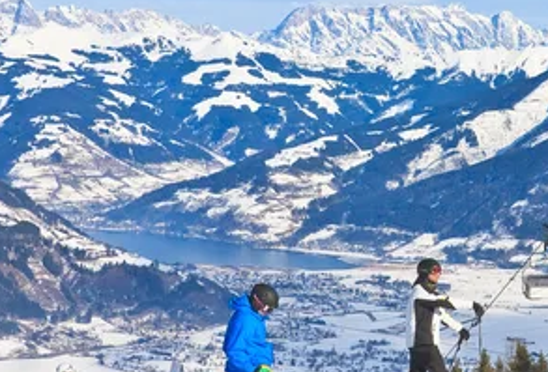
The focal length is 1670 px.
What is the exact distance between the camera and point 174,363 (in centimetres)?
1919

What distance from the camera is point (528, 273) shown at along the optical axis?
128 feet

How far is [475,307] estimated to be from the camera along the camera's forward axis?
71.0 ft

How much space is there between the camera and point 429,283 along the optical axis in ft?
67.9

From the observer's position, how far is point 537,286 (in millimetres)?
38354
